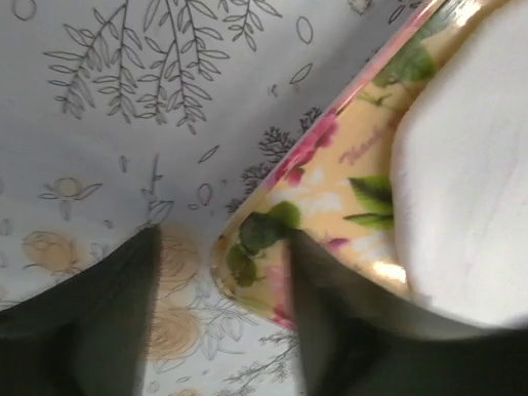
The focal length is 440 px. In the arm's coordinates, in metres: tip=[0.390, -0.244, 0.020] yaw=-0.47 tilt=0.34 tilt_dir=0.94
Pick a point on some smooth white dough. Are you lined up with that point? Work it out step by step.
Smooth white dough: at (525, 162)
Spot straight below the gripper: (220, 228)
Error right in the picture ≈ 0.094 m
Error up in the picture ≈ 0.030 m
Picture right, in the arm's axes = (cos(yaw), sin(yaw)) = (cos(-0.47), sin(-0.47)) = (0.892, -0.453)
Picture up, in the arm's axes = (-sin(yaw), cos(yaw)) = (0.453, 0.892)
Move = error right × picture right + error up × picture up = 0.094 × (0.892, -0.453) + 0.030 × (0.453, 0.892) = (0.097, -0.016) m
Goal = tip + move = (0.390, -0.244) + (0.097, -0.016) = (0.487, -0.260) m
Distance to move = √(0.097² + (-0.016)²) = 0.098 m
Lined up (within 0.02 m)? 0.098 ≥ 0.02, so no
